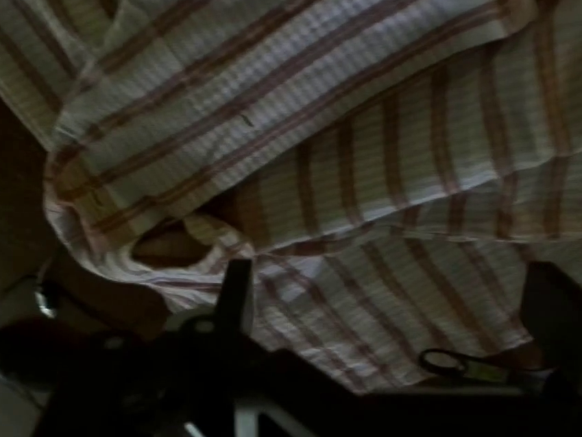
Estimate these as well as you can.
Between the surface at (304, 216) and the surface at (173, 291), which is at greater depth?
The surface at (173, 291).
Between the surface at (276, 130) and the surface at (22, 135), which is at greater depth?
The surface at (22, 135).
Between the surface at (516, 265) and the surface at (234, 304), which is at greater depth?
The surface at (516, 265).
What's the camera depth reading for the surface at (141, 151)?
About 30.4 centimetres.
Tell me how far it is between the surface at (173, 291) and the surface at (276, 130).
About 14.8 centimetres.
